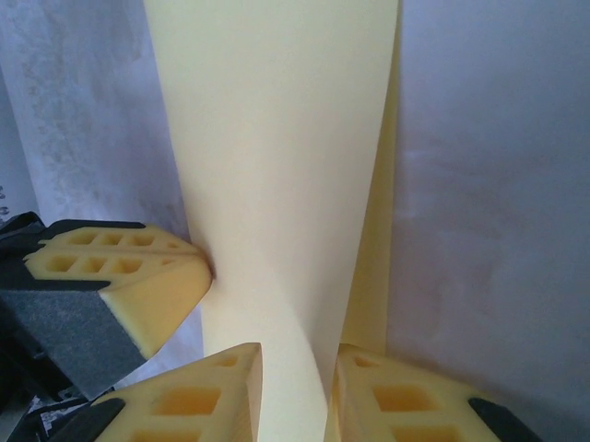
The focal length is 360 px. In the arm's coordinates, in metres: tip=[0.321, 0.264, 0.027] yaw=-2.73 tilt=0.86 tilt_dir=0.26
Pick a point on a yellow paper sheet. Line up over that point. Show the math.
Yellow paper sheet: pixel (275, 85)
Spot straight below the gripper: (338, 337)
Error right in the image ~ -0.025 m
Error up in the image ~ 0.068 m
Image right, in the arm's axes = (cos(yaw), sin(yaw)) = (cos(-2.73), sin(-2.73)) = (-0.916, -0.400)
Image up, in the arm's axes = (-sin(yaw), cos(yaw)) = (0.400, -0.916)
Move = error right * image right + error up * image up = -0.025 * (-0.916, -0.400) + 0.068 * (0.400, -0.916) = (0.050, -0.052) m
New position = tip + move = (0.321, 0.264) + (0.050, -0.052) = (0.371, 0.212) m
Length of the move = sqrt(0.050**2 + (-0.052)**2) = 0.072 m
Lined up to begin with (within 0.02 m)? 0.072 >= 0.02, so no
